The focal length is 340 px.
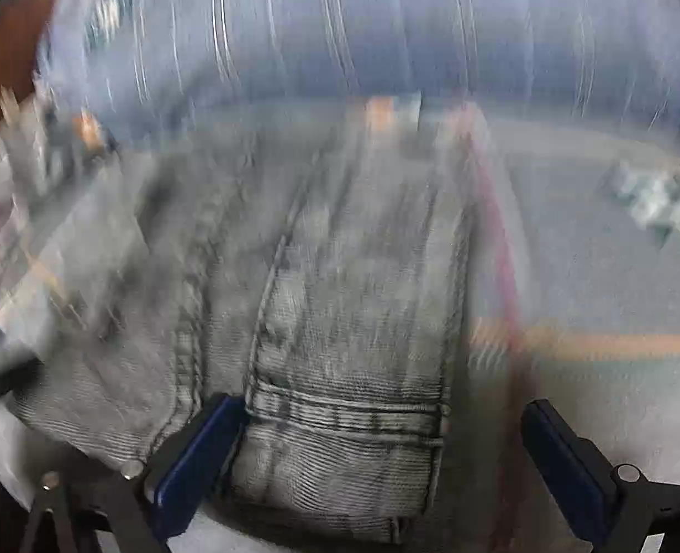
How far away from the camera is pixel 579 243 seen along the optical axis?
0.487 feet

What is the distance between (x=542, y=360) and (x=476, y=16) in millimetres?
364

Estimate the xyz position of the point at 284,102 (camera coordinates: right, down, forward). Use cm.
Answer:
(-7.5, -22.2, 39.2)

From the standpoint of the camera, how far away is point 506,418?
10.4 centimetres

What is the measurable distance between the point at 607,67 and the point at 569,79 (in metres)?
0.056

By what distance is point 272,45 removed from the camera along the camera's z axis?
0.344 meters

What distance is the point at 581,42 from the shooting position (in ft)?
0.791

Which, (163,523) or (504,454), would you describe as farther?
(504,454)

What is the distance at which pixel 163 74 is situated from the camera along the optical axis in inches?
14.99

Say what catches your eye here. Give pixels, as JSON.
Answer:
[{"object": "pants", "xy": [351, 353]}]

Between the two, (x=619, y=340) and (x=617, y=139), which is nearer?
(x=619, y=340)

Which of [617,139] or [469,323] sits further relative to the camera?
[617,139]

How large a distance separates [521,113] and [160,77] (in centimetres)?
47.1

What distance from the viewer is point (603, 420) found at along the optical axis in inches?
3.66

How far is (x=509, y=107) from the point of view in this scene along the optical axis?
296mm

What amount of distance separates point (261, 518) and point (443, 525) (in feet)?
0.195

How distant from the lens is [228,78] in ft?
1.237

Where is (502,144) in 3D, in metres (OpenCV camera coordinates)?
(0.119, -0.101, 0.222)
